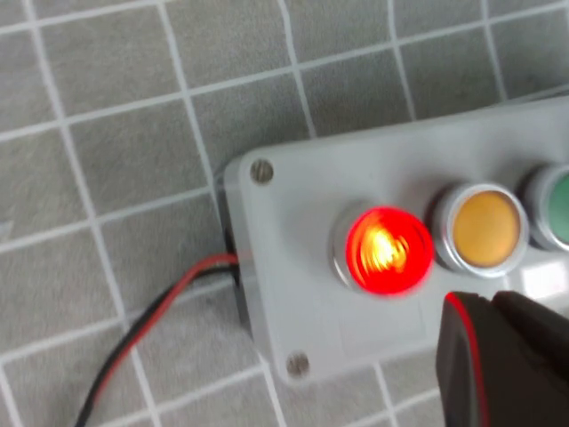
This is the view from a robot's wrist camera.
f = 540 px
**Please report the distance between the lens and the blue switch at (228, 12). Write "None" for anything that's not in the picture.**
None

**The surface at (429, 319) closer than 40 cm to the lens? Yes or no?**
yes

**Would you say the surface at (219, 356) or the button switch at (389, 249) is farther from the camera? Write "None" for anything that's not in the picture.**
the surface at (219, 356)

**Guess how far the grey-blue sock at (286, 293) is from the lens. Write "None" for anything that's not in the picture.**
None

